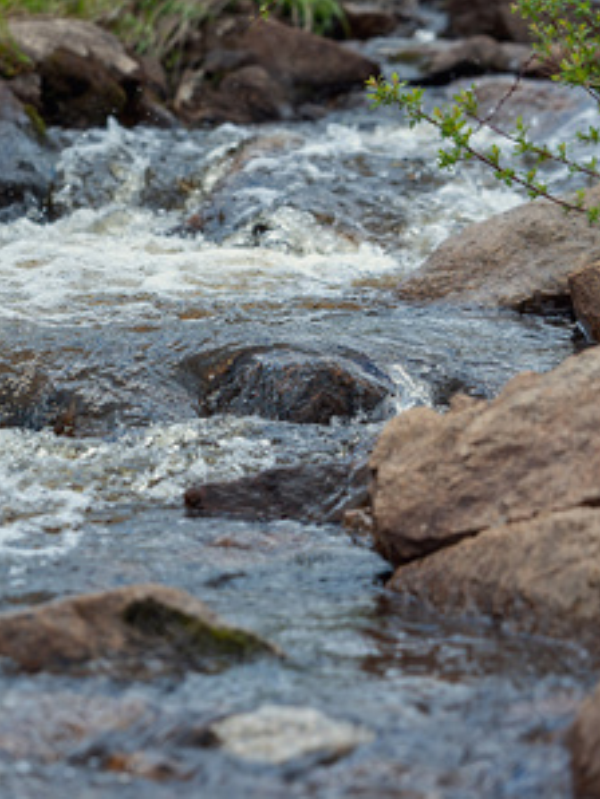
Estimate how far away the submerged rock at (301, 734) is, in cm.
421.1
